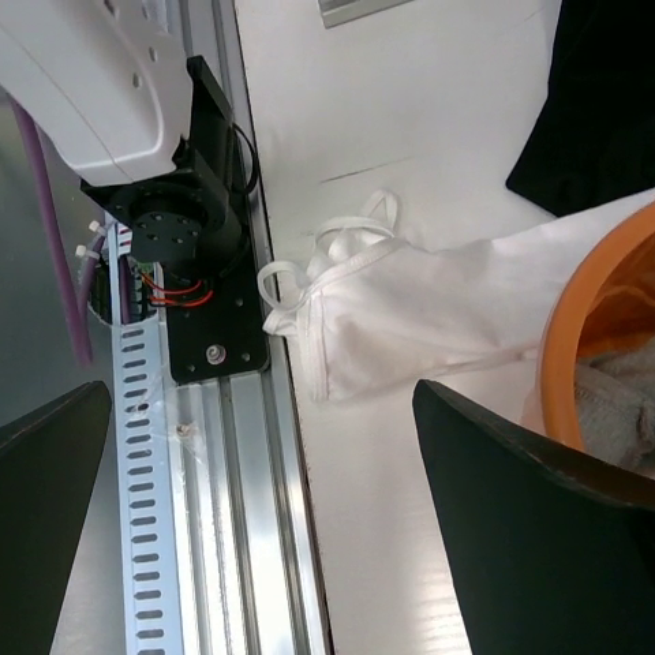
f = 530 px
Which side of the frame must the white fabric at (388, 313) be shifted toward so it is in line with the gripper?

left

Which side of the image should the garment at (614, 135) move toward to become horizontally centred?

left

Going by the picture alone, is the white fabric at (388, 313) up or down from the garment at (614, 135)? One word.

down

